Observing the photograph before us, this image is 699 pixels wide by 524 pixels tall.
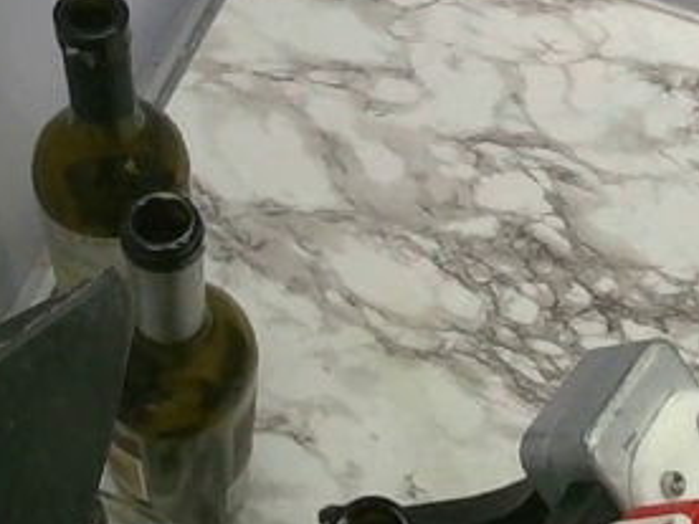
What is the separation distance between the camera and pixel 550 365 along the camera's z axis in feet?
2.204

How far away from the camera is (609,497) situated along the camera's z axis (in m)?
0.213

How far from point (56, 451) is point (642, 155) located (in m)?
0.708

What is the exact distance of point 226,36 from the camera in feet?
2.589

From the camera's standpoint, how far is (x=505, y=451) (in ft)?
2.093

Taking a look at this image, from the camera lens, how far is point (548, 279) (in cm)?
70.6

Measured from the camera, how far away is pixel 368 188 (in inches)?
28.75

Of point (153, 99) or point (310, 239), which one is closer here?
point (310, 239)

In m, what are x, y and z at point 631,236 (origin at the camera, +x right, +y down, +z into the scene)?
(0.213, -0.019, 0.732)

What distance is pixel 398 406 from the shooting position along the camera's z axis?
64.6cm

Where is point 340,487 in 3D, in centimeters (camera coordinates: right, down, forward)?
(-0.4, 13.5, 61.6)

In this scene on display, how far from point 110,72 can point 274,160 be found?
316 mm

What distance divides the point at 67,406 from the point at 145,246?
0.224 meters

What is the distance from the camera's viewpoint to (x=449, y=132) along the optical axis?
764 millimetres

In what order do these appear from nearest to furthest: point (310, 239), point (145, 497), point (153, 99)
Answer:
point (145, 497) < point (310, 239) < point (153, 99)

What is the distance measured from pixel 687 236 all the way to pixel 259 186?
1.062 feet

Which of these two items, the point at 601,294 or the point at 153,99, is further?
the point at 153,99

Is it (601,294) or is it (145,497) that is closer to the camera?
(145,497)

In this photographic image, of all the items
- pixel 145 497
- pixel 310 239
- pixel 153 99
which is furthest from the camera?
pixel 153 99

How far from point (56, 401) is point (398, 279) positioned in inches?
22.45

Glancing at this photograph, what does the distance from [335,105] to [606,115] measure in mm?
222

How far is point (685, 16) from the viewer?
86.3cm

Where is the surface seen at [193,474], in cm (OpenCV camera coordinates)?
(-7.1, 9.8, 48.1)
